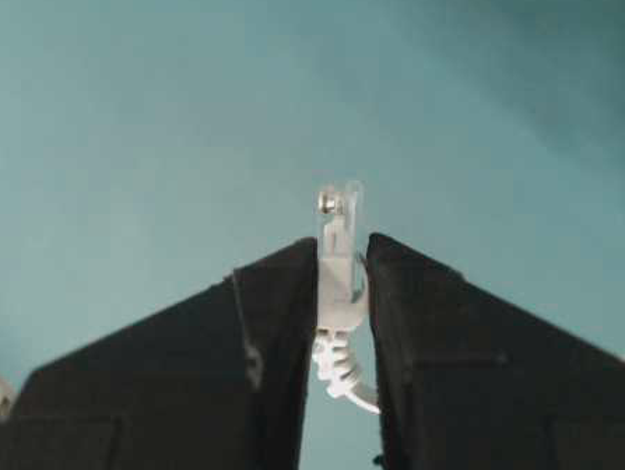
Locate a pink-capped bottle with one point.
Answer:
I can't tell, because I don't see any pink-capped bottle.
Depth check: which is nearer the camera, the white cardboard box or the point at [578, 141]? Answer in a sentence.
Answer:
This photo doesn't show any white cardboard box.
At which pixel can you see a small pale plug, and how far away, in inches?
Answer:
[339, 245], 6.3 inches
